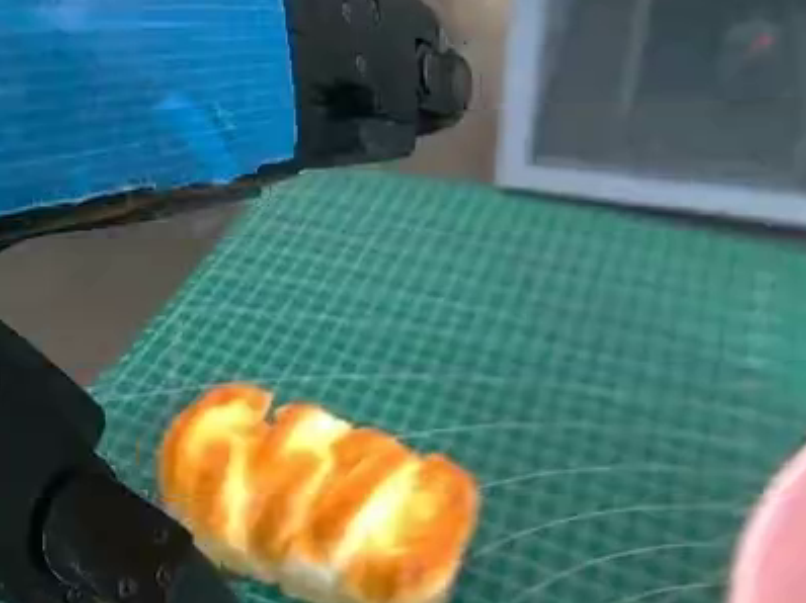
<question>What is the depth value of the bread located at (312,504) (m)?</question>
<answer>0.254 meters.</answer>
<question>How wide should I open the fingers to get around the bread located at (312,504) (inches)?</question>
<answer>2.3 inches.</answer>
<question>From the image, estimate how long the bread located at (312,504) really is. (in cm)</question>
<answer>10.8 centimeters.</answer>
